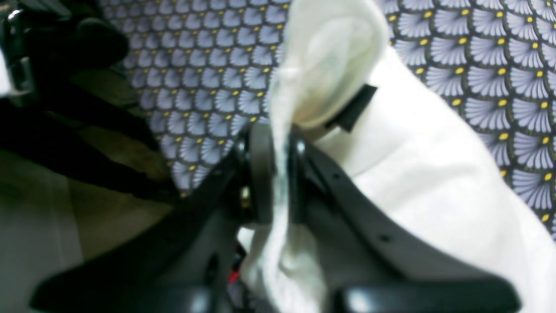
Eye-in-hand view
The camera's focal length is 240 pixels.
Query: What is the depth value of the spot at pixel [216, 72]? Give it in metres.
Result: 0.261 metres.
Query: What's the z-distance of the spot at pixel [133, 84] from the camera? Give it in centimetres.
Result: 29.4 centimetres.
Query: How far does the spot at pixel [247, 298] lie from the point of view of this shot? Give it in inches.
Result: 7.5 inches.
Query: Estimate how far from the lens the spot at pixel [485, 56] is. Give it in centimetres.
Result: 17.8 centimetres.
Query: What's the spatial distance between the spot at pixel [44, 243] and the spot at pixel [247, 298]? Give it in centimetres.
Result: 151.1 centimetres.
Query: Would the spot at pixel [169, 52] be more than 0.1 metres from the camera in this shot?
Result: Yep.
